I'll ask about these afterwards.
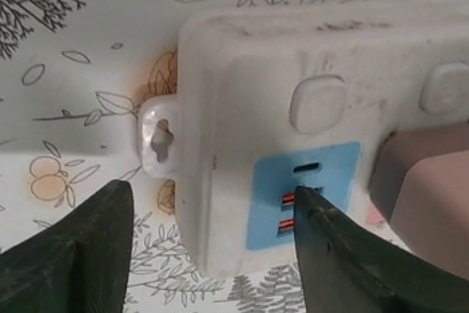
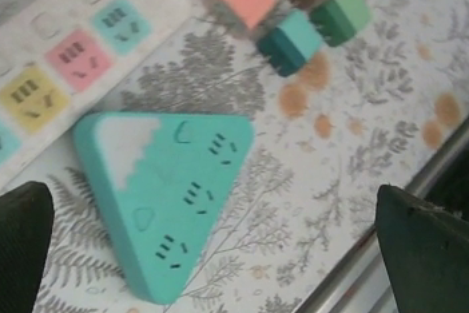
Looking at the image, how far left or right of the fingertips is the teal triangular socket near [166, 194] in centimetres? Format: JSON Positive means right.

{"right_cm": -3.0}

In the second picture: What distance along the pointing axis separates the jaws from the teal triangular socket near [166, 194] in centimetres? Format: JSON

{"estimate_cm": 11.2}

